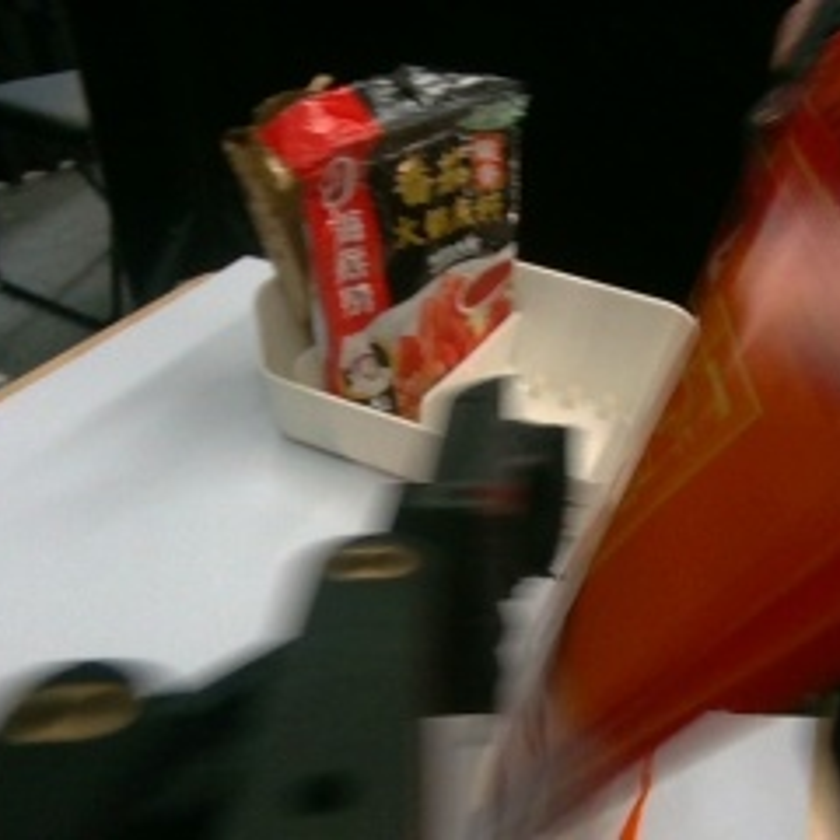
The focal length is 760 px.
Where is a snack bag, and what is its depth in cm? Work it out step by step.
Pixel: (397, 145)
Endpoints: (380, 78), (458, 361)
Size in the image = sqrt((458 - 380)^2 + (361 - 78)^2) = 294 px
Real size: about 16.4 cm
Depth = focal length * real size / size in the image = 760 * 16.4 / 294 = 42.4 cm
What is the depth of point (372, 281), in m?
0.415
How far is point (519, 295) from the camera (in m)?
0.501
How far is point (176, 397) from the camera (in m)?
0.491
